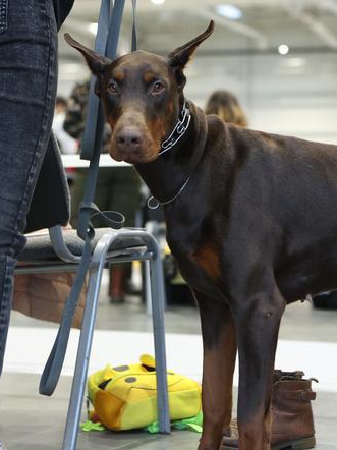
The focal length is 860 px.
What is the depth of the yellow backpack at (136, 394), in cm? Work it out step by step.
Edges: (87, 392), (200, 394)
Real size ≈ 37.7 cm
Apparent size = √((200 - 87)² + (394 - 392)²) = 113 px
Distance from the camera = focal length × real size / apparent size = 860 × 37.7 / 113 = 286.9 cm
